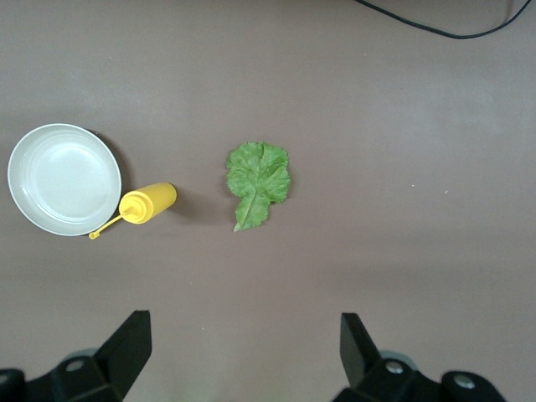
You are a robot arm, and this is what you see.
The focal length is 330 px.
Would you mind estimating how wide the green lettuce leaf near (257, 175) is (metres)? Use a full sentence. The real-world width of the green lettuce leaf near (257, 175) is close to 0.11 meters.
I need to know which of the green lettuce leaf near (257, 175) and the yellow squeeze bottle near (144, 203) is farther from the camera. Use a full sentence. Comparing the yellow squeeze bottle near (144, 203) and the green lettuce leaf near (257, 175), the more distant object is the green lettuce leaf.
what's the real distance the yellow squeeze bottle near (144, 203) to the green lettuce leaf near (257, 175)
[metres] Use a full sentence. distance from the yellow squeeze bottle near (144, 203) to the green lettuce leaf near (257, 175) is roughly 0.20 meters
